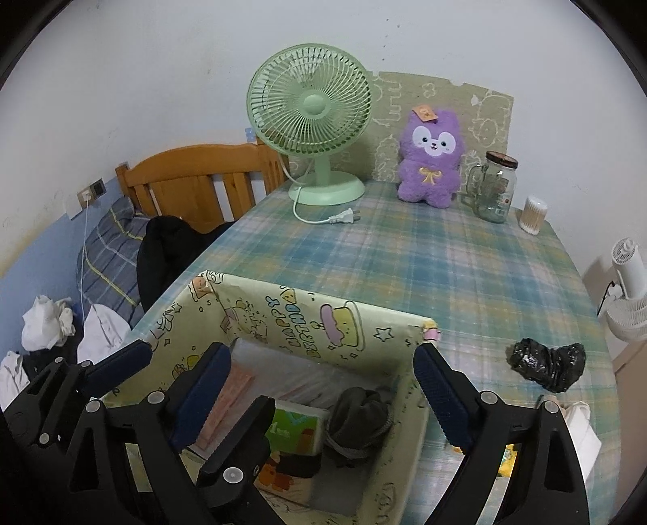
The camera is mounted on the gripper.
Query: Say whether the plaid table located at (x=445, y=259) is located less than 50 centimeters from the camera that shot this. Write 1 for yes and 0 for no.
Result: 1
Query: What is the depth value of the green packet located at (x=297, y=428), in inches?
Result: 5.3 inches
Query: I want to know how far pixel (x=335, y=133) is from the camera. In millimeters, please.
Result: 370 millimeters
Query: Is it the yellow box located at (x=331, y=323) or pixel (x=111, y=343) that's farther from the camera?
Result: pixel (x=111, y=343)
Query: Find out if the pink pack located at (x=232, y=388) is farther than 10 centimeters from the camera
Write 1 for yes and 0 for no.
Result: 1
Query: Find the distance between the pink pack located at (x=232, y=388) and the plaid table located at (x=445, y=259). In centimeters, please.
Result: 32.8 centimeters
